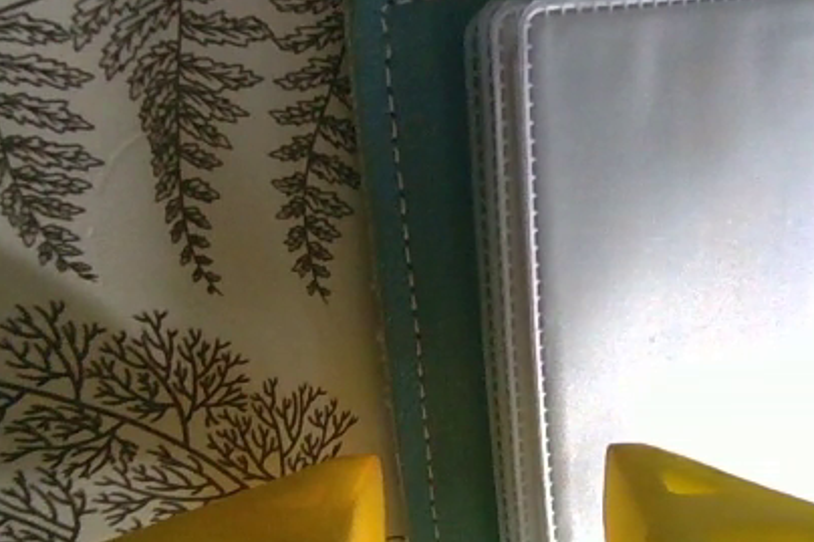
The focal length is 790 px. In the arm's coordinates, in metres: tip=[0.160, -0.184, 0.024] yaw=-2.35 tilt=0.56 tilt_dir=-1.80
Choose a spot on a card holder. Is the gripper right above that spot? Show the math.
Card holder: pixel (758, 264)
Spot straight below the gripper: (468, 461)
Error right in the image ≈ 0.043 m
Error up in the image ≈ 0.021 m
Image right, in the arm's axes = (cos(yaw), sin(yaw)) = (cos(-2.35), sin(-2.35)) = (-0.703, -0.711)
Image up, in the arm's axes = (-sin(yaw), cos(yaw)) = (0.711, -0.703)
Move = error right × image right + error up × image up = 0.043 × (-0.703, -0.711) + 0.021 × (0.711, -0.703) = (-0.015, -0.045) m
Goal = tip + move = (0.160, -0.184) + (-0.015, -0.045) = (0.145, -0.229) m
Length of the move = √((-0.015)² + (-0.045)²) = 0.047 m
Lined up (within 0.02 m)? 0.047 ≥ 0.02, so no
